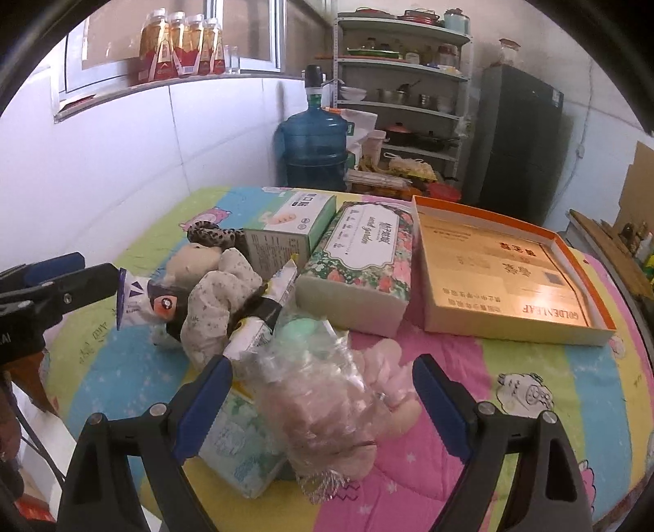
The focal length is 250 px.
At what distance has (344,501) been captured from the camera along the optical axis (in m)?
0.116

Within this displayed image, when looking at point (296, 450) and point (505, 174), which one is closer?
point (296, 450)

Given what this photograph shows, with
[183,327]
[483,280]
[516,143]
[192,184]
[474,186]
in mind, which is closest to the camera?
[183,327]

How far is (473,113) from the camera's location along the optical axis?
4.814 feet

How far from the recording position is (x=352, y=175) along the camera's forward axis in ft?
3.198

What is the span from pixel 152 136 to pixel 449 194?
122.1 centimetres

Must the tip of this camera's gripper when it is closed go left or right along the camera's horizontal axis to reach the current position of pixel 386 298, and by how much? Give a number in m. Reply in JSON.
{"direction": "right", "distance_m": 0.043}

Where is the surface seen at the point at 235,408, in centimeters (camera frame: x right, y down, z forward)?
(-5.7, 7.9, 14.1)

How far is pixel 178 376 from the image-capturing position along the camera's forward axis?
0.589ft

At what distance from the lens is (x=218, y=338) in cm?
15.9

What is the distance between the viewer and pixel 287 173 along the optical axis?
0.999 meters

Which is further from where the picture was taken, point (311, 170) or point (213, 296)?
point (311, 170)

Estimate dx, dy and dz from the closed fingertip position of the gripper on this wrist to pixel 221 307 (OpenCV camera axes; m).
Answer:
(-0.070, -0.022, 0.030)

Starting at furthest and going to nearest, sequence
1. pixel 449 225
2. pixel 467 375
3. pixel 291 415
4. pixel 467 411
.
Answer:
1. pixel 449 225
2. pixel 467 375
3. pixel 291 415
4. pixel 467 411

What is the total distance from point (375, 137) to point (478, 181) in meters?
1.000

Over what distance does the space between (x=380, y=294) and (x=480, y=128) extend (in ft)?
7.100

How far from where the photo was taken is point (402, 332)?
8.33 inches

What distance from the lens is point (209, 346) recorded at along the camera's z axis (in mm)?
158

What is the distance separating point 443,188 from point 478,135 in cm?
105.2

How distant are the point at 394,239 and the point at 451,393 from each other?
16.1 cm

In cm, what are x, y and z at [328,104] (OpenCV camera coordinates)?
(2.9, -131.5, 148.0)

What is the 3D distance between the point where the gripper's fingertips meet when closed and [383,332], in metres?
0.089

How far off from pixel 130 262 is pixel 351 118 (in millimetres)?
1228

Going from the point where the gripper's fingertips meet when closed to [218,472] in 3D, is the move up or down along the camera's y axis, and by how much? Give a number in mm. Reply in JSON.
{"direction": "down", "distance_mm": 76}

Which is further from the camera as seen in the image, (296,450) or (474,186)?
(474,186)

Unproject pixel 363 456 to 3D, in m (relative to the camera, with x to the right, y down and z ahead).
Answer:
(0.023, 0.096, 0.117)

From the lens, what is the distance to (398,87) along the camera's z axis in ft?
5.060
